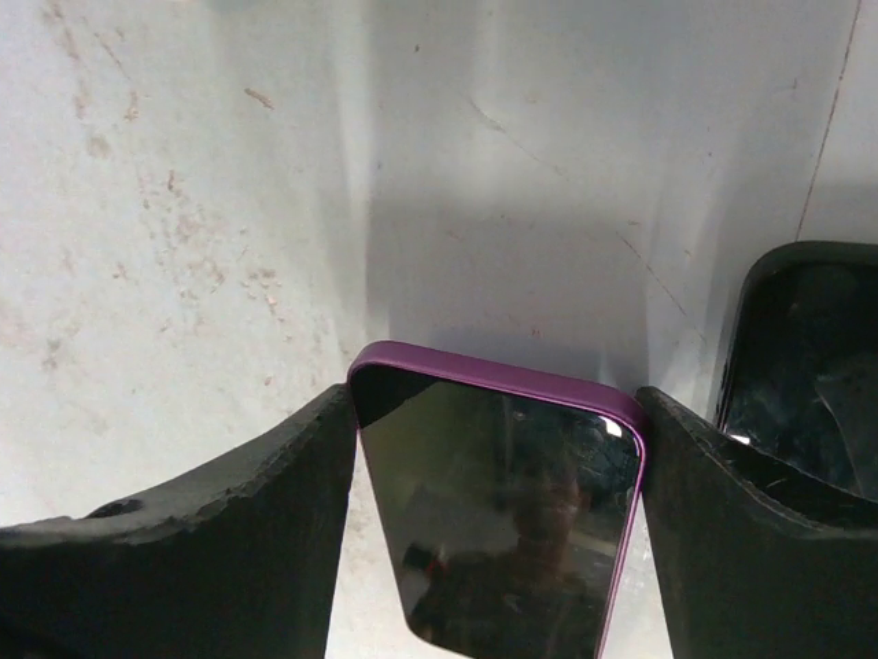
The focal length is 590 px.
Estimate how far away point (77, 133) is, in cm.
15.0
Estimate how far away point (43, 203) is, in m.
0.165
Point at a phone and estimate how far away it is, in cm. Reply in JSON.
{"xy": [505, 445], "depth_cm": 14.8}
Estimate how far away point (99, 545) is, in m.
0.055
